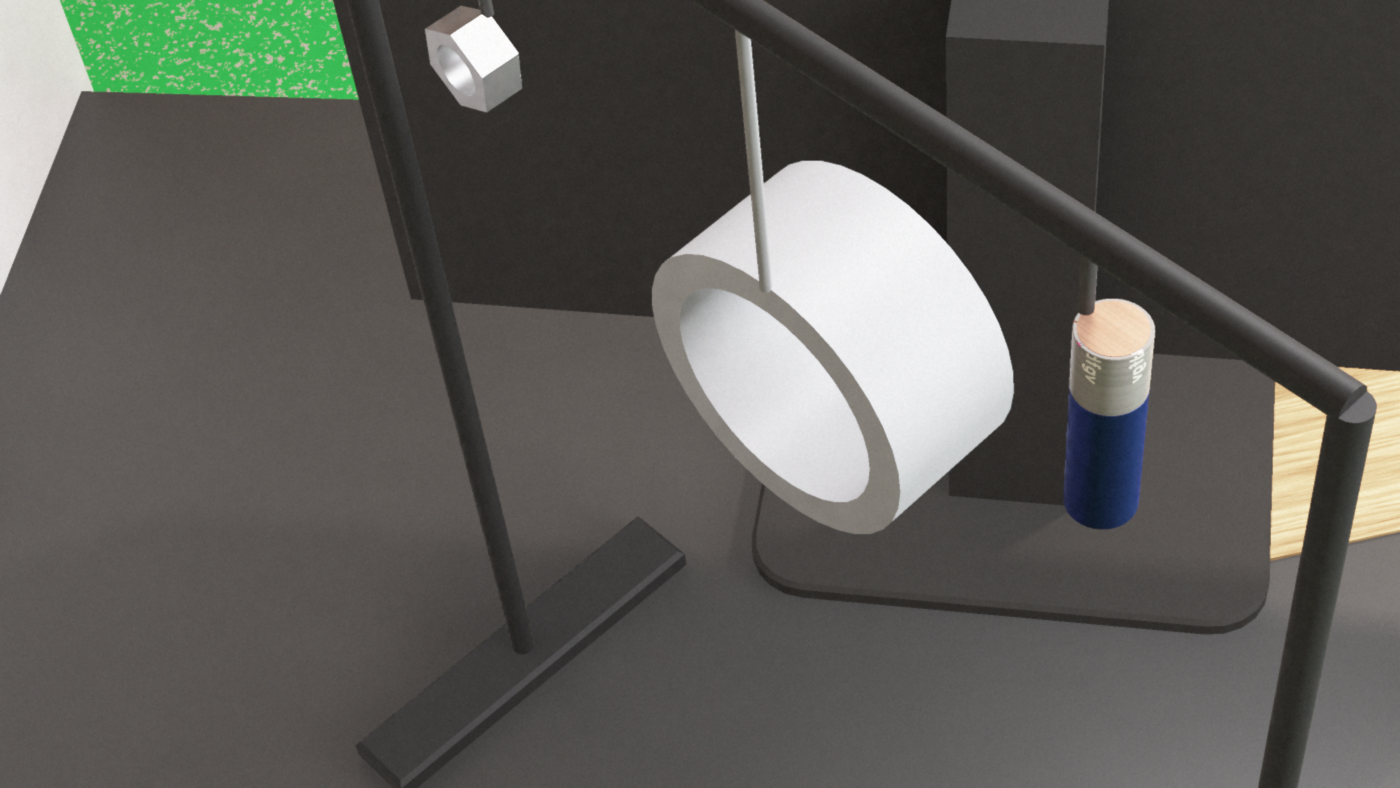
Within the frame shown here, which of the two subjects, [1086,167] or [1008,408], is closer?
[1008,408]

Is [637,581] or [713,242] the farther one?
[637,581]

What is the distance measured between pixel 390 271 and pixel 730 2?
0.632 meters

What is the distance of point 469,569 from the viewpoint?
42.79 inches

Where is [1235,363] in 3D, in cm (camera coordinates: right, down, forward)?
(24.0, -1.4, 110.9)

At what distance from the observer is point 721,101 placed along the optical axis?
3.110 ft

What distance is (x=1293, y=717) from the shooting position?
0.591m

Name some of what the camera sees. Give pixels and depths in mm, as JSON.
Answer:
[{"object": "nut", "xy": [474, 58], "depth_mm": 698}]

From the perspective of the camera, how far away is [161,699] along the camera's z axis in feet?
3.468

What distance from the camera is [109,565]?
1104 millimetres

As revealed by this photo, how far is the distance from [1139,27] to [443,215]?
0.305m

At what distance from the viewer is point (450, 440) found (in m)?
1.134

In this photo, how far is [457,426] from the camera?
92.4 centimetres

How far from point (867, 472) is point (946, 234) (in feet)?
0.896

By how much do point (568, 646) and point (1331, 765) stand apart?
1.037 ft

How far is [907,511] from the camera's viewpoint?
107.2cm

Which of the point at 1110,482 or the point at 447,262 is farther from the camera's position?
the point at 447,262

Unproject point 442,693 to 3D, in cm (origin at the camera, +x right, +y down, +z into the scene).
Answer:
(-10.8, 12.5, 103.3)
